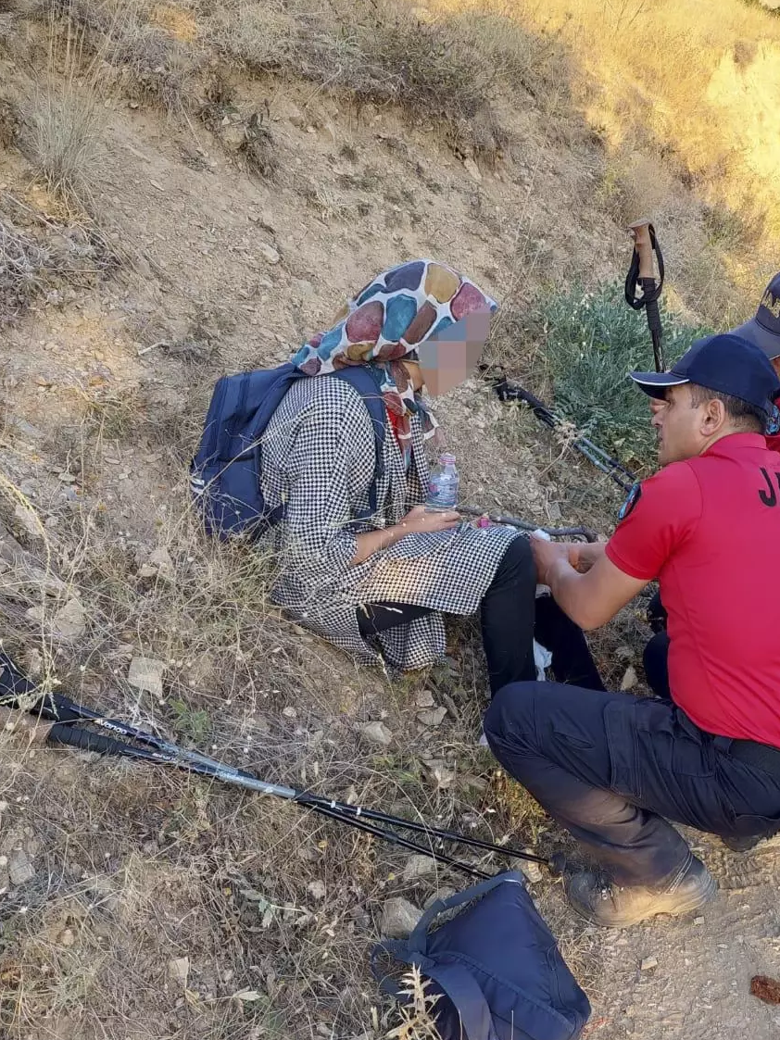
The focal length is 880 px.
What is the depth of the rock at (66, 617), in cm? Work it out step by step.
Edge pixels: (71, 597), (71, 642)
Physical size ≈ 11.8 cm
Size in the image = 642 − 597 = 45 px
Depth = focal length × physical size ÷ size in the image = 880 × 11.8 ÷ 45 = 230.8 cm
